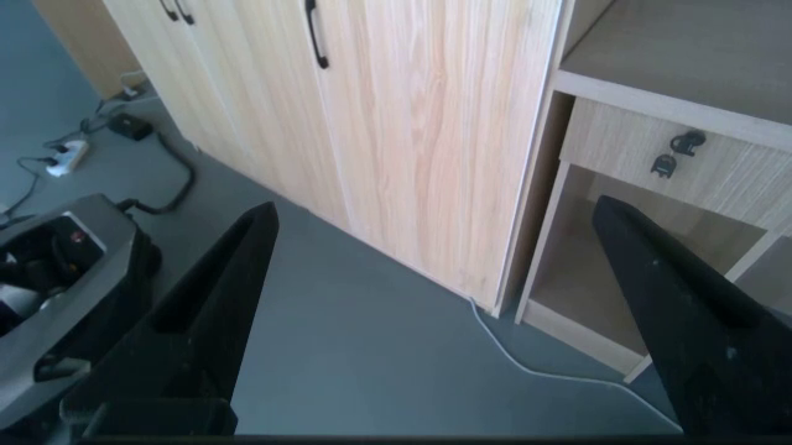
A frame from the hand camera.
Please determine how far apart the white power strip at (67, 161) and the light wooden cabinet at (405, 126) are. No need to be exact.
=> 130 cm
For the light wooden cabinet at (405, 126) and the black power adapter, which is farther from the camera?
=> the black power adapter
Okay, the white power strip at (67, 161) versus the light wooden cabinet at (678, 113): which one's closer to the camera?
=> the light wooden cabinet
